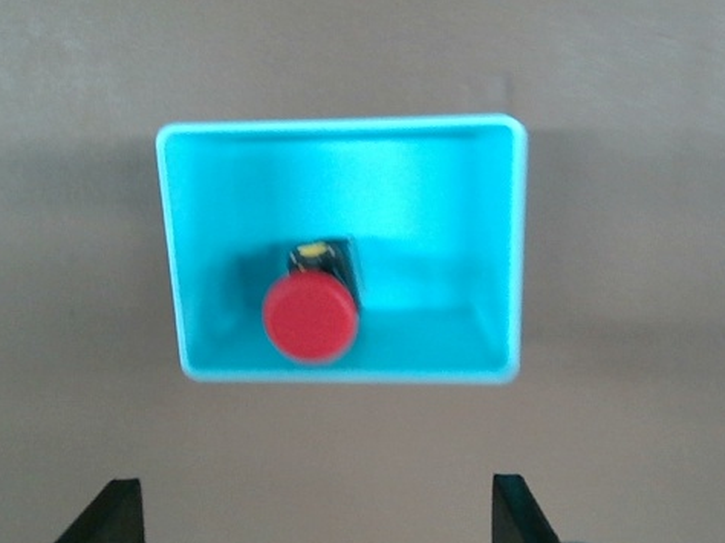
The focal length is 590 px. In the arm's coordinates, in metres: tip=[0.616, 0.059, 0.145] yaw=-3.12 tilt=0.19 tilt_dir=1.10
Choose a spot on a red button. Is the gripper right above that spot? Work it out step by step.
Red button: at (311, 314)
Where the gripper would land: (362, 320)
Offset right in the image ≈ -0.014 m
Offset up in the image ≈ 0.024 m
Image right, in the arm's axes = (cos(yaw), sin(yaw)) = (cos(-3.12), sin(-3.12)) = (-1.000, -0.022)
Image up, in the arm's axes = (-sin(yaw), cos(yaw)) = (0.022, -1.000)
Move = offset right × image right + offset up × image up = -0.014 × (-1.000, -0.022) + 0.024 × (0.022, -1.000) = (0.015, -0.024) m
Target = tip + move = (0.616, 0.059) + (0.015, -0.024) = (0.631, 0.035) m
Length of the move = √(0.015² + (-0.024)²) = 0.028 m
Lined up (within 0.02 m)? 0.028 ≥ 0.02, so no
